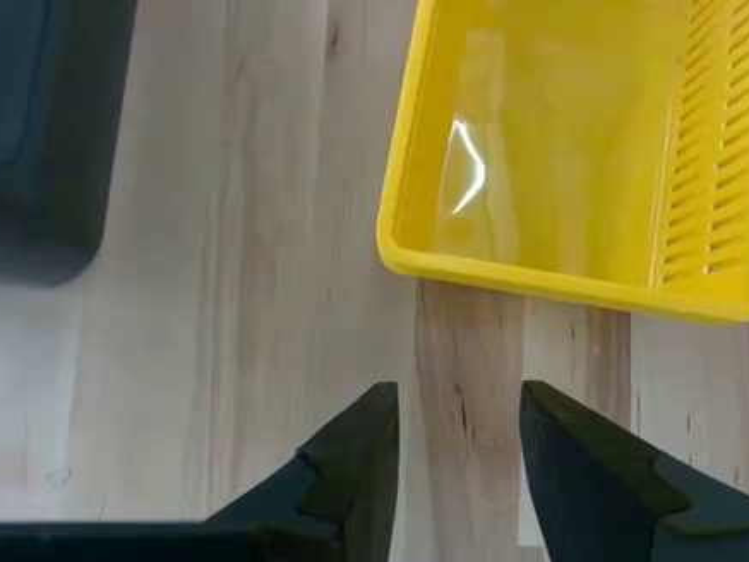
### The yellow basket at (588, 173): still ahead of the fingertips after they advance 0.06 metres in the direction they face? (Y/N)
Y

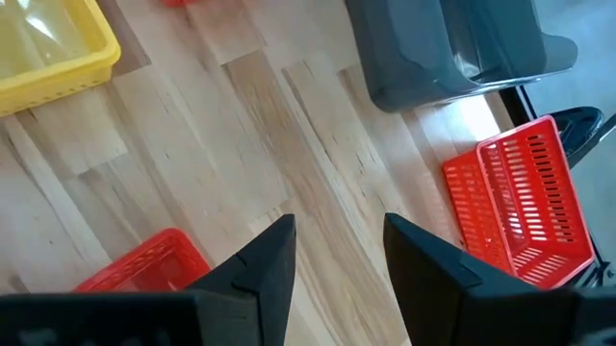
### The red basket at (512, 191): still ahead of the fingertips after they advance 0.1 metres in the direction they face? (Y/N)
Y

